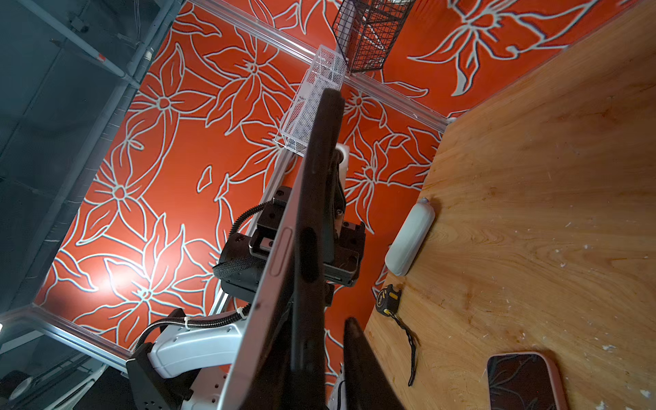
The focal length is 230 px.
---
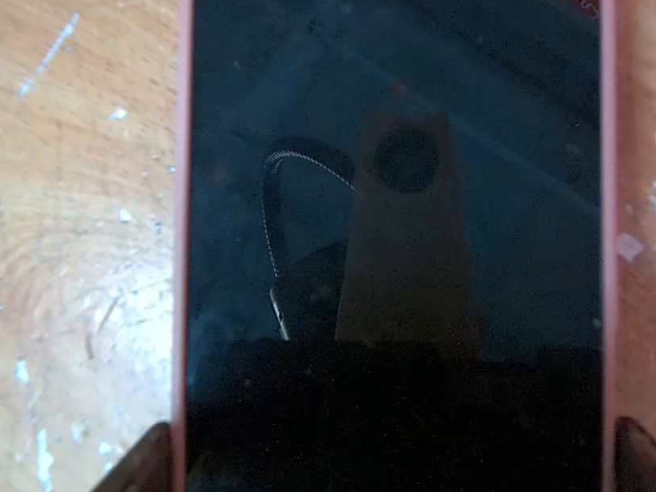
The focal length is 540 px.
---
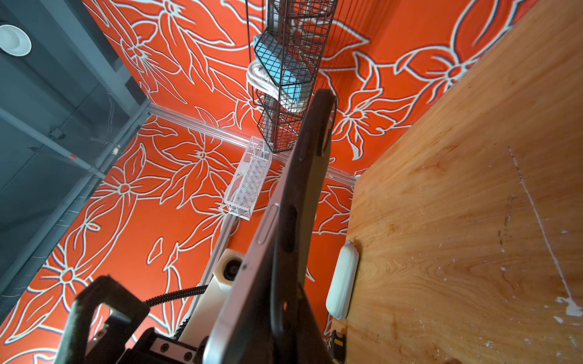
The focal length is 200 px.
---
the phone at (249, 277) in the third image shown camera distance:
7 cm
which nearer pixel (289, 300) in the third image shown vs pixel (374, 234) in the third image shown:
pixel (289, 300) in the third image shown
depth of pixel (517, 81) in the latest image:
27 cm
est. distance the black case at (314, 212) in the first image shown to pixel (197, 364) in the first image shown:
39 cm
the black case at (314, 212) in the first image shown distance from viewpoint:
8 cm
